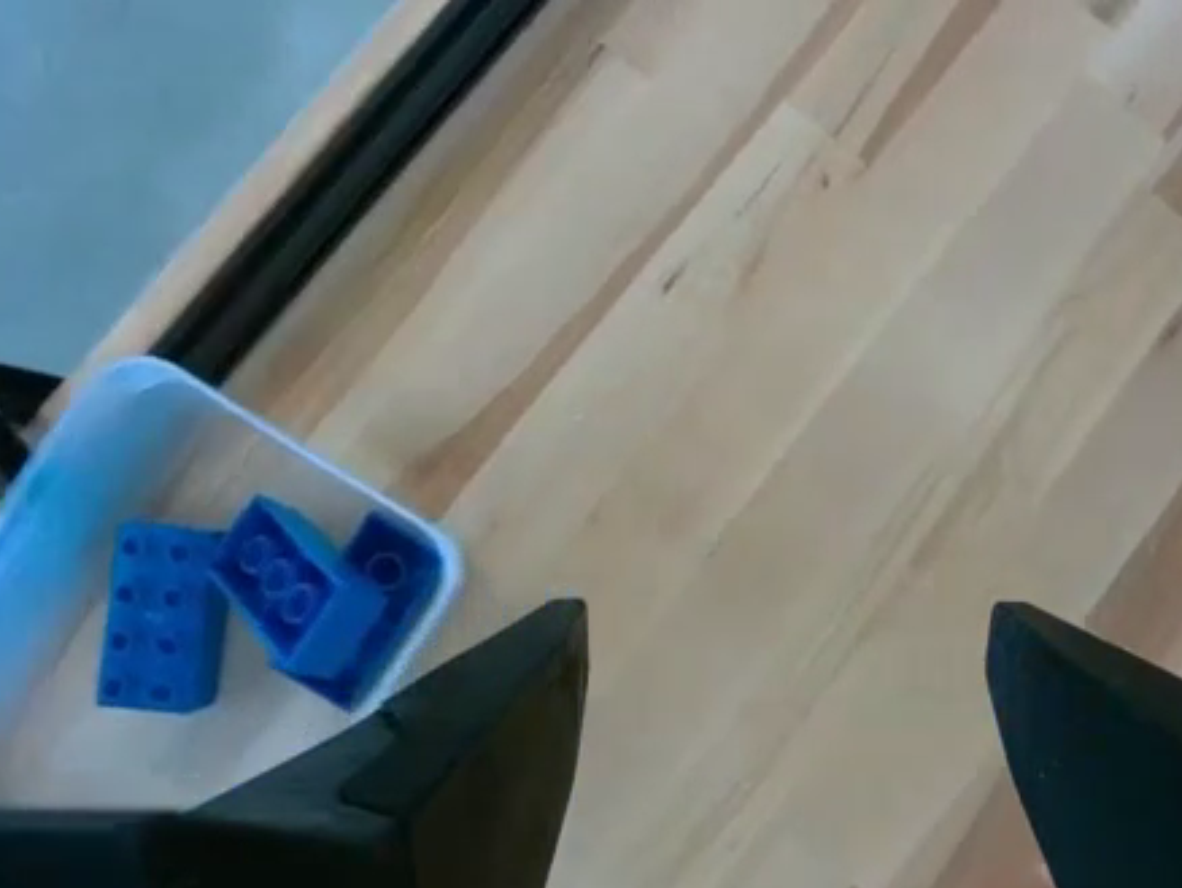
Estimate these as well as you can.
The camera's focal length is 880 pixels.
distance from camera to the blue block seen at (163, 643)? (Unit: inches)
I'd say 11.9 inches.

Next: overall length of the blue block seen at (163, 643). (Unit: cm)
About 6.4 centimeters.

